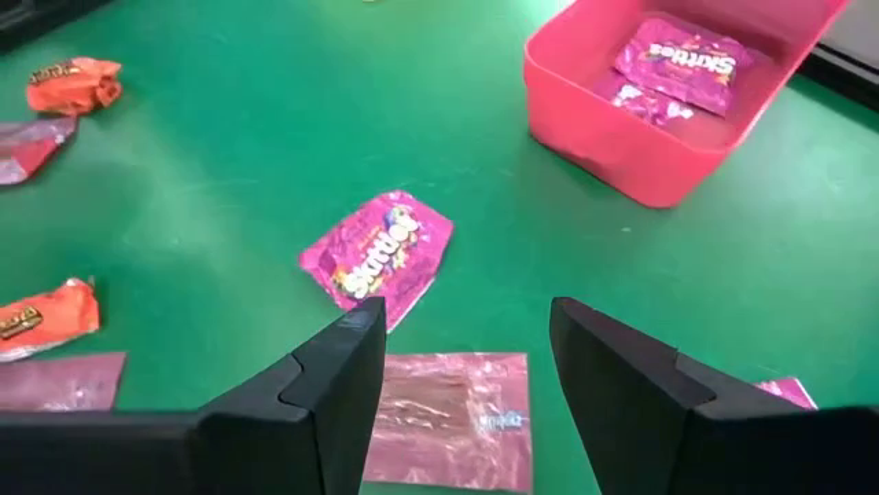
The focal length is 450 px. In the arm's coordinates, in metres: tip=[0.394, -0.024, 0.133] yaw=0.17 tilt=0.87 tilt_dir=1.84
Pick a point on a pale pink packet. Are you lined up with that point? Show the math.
Pale pink packet: at (453, 399)
Where the gripper would land if lowered vertically: (491, 411)
Gap right in the picture: about -0.019 m
Gap up in the picture: about 0.006 m
Picture right, in the arm's axes = (cos(yaw), sin(yaw)) = (cos(0.17), sin(0.17)) = (0.986, 0.169)
Picture up, in the arm's axes = (-sin(yaw), cos(yaw)) = (-0.169, 0.986)
Move = gap right * picture right + gap up * picture up = -0.019 * (0.986, 0.169) + 0.006 * (-0.169, 0.986) = (-0.020, 0.003) m
Goal = tip + move = (0.394, -0.024) + (-0.020, 0.003) = (0.374, -0.021) m
Distance to move = sqrt((-0.020)^2 + 0.003^2) = 0.02022 m
Lined up (within 0.02 m)? 0.02022 >= 0.02, so no
